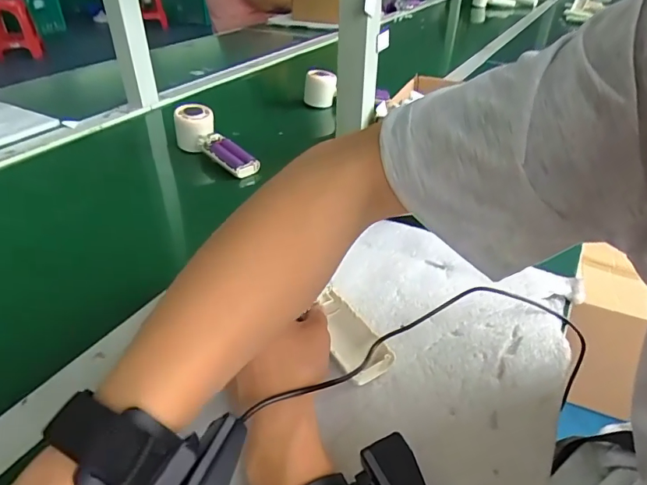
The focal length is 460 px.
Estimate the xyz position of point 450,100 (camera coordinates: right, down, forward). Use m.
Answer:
(0.072, -0.079, 0.256)

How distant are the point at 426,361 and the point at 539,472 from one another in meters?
0.106

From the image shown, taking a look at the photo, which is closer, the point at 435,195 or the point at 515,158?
the point at 515,158

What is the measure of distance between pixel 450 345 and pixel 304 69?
43.08 inches

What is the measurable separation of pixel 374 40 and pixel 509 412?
461 millimetres

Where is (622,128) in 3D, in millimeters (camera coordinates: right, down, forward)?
(146, -56, 223)

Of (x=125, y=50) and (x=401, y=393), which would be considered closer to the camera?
(x=401, y=393)

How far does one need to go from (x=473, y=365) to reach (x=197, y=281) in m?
0.234

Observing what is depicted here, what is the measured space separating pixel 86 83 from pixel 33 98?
14.4 centimetres

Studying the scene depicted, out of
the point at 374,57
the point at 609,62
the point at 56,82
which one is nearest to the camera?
the point at 609,62

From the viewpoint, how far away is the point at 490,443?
0.307 meters

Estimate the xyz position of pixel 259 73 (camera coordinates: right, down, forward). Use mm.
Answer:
(-154, -403, 1090)

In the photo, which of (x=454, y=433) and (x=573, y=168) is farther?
(x=454, y=433)

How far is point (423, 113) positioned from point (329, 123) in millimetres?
648

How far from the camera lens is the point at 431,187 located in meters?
0.256

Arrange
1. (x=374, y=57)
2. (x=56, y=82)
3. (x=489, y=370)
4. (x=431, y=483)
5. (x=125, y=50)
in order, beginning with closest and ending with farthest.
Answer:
1. (x=431, y=483)
2. (x=489, y=370)
3. (x=374, y=57)
4. (x=125, y=50)
5. (x=56, y=82)

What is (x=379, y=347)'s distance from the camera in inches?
13.91

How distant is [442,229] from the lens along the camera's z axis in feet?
0.938

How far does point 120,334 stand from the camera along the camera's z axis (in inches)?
15.26

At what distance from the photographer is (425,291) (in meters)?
0.427

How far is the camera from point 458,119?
0.806 feet

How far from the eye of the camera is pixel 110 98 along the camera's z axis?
111.7 centimetres

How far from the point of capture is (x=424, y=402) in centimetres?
33.2
